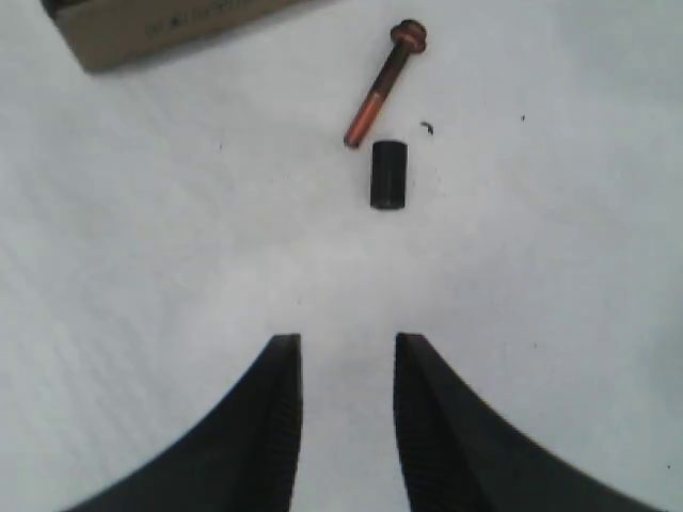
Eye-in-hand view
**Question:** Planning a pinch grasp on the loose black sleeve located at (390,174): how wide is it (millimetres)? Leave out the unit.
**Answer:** 17

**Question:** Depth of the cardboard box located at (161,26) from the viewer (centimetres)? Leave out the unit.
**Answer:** 22.2

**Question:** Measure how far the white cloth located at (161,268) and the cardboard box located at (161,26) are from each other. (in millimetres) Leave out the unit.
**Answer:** 103

